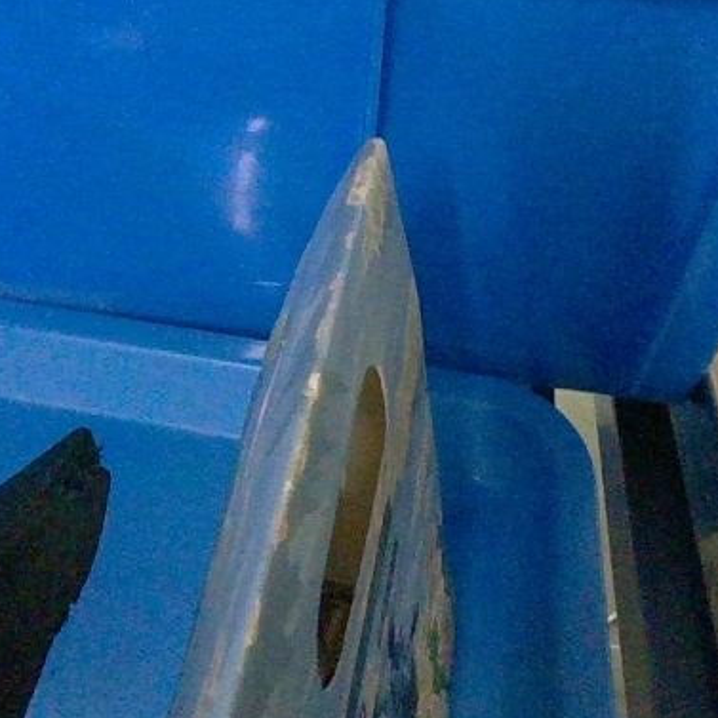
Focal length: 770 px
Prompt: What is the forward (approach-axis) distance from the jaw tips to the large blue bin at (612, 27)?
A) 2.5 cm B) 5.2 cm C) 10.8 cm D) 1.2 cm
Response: C)

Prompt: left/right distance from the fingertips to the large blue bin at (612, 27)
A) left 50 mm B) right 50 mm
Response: B)

